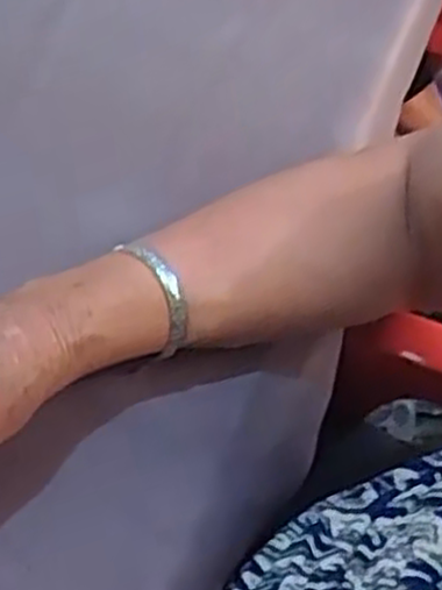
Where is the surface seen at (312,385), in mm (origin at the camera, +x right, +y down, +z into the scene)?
(46, 47, 466)

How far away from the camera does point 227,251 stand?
1.375 feet

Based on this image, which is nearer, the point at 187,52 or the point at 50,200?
the point at 50,200

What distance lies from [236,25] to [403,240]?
0.776 ft

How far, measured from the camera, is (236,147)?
56.6cm

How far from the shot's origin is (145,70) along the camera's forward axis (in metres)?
0.592

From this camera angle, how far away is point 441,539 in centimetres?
33.6

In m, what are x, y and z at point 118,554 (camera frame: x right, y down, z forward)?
(-0.043, 0.110, 0.375)

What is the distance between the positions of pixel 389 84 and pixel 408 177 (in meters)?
0.195

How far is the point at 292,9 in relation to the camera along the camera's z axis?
63.5cm

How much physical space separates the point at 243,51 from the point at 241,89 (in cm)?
3.3

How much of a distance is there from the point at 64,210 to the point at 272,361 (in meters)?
0.154

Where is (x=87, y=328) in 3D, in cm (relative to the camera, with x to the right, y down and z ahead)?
(-5.6, 1.4, 37.8)

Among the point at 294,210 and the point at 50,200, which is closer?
the point at 294,210

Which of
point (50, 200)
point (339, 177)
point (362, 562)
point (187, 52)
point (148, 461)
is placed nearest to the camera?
point (362, 562)

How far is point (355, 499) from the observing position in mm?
424

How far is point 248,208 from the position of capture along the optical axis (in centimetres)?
43.7

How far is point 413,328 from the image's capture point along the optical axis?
51.0cm

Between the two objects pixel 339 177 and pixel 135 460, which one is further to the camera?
pixel 339 177

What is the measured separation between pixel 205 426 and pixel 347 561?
0.093 metres

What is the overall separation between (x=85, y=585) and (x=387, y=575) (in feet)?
0.397

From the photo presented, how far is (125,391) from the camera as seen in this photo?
1.380 feet

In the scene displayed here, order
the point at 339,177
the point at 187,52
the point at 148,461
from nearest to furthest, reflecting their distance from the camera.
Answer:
1. the point at 148,461
2. the point at 339,177
3. the point at 187,52
